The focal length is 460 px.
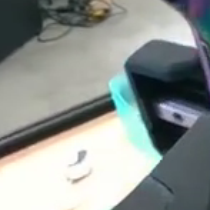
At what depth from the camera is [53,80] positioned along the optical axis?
244.2cm

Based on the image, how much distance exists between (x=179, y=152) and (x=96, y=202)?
1.427 ft

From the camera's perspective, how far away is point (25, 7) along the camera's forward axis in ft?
9.27

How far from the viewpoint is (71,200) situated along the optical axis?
0.52 meters

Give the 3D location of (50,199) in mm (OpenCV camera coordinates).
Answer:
(-55, 99, 525)

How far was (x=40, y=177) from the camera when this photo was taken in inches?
21.90

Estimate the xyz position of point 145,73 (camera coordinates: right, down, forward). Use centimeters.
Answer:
(1.8, -1.4, 20.5)

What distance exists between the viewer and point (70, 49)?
2724 mm

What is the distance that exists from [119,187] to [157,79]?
336 millimetres

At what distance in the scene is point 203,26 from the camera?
0.09 m

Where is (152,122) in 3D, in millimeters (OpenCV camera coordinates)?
(23, 8, 222)

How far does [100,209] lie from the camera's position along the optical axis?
50.1 centimetres

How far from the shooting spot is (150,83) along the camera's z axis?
208 mm

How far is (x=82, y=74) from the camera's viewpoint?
96.99 inches
